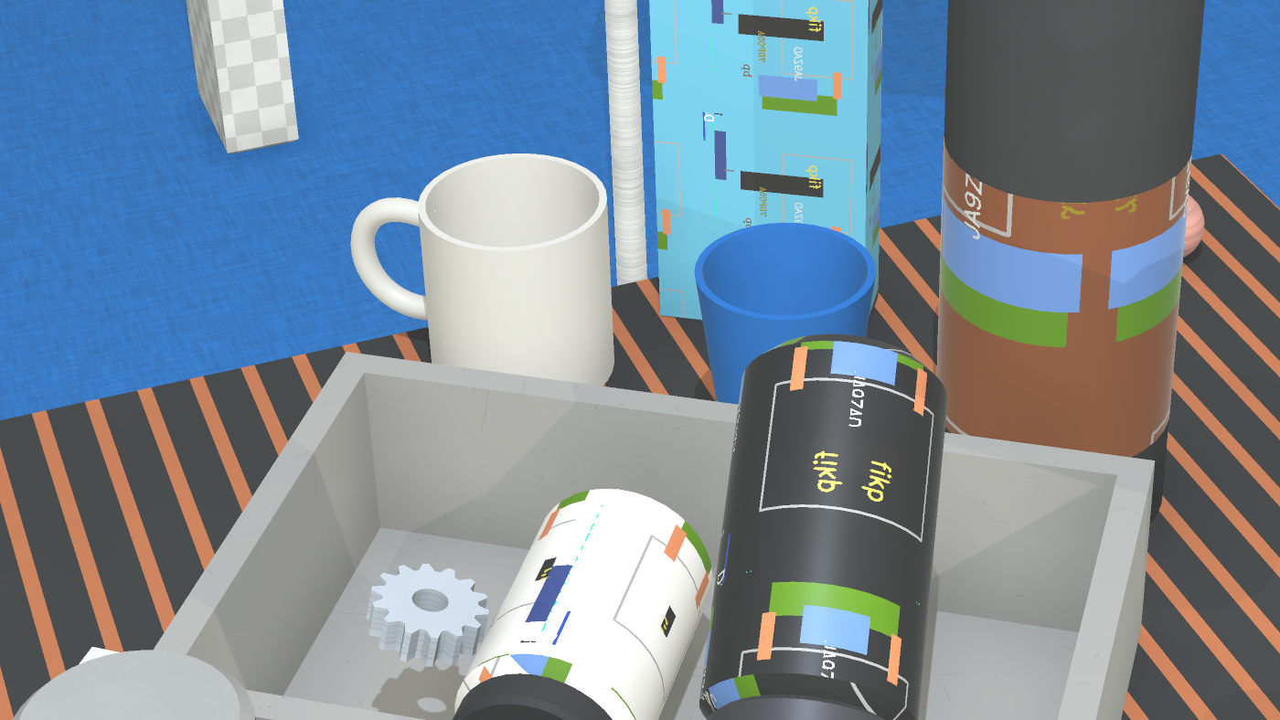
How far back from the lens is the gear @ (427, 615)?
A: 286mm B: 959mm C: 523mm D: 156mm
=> B: 959mm
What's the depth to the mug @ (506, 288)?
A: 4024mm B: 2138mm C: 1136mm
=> C: 1136mm
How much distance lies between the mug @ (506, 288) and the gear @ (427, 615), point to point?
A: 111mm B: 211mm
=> B: 211mm
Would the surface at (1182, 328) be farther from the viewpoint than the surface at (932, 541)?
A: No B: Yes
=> B: Yes
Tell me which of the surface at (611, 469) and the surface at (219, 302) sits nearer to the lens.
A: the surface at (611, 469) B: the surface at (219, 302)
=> A: the surface at (611, 469)
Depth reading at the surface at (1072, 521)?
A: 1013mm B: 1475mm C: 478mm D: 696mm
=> A: 1013mm
